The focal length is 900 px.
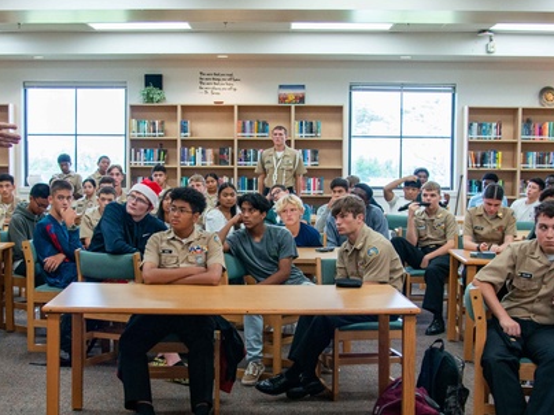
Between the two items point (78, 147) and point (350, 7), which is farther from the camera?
point (78, 147)

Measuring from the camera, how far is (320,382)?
16.4ft

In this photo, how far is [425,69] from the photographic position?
13432mm

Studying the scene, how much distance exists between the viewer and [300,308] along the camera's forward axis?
3808 millimetres

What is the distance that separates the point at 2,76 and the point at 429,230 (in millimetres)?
8164

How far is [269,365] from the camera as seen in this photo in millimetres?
5557

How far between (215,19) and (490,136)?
5.54 meters

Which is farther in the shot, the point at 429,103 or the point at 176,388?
the point at 429,103

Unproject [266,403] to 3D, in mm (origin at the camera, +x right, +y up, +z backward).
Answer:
(-56, -1062, -4816)

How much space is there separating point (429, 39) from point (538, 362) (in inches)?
355

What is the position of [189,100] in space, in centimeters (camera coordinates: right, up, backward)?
(-129, 157, -1340)

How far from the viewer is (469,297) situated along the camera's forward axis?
4223mm

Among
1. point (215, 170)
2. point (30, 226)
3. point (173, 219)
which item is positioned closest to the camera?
point (173, 219)

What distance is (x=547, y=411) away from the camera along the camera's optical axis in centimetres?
365

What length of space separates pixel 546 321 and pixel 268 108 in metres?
9.70

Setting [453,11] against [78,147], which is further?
[78,147]

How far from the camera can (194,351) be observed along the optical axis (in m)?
4.31

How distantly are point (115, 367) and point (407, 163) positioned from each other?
8.57m

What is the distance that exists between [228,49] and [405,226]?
4.72 meters

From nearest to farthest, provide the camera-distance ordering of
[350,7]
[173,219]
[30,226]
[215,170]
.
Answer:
[173,219] < [30,226] < [350,7] < [215,170]

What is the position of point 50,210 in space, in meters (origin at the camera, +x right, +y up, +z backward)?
(-1.74, -0.02, -6.87)

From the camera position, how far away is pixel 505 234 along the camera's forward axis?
7.13m

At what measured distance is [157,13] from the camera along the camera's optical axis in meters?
8.97
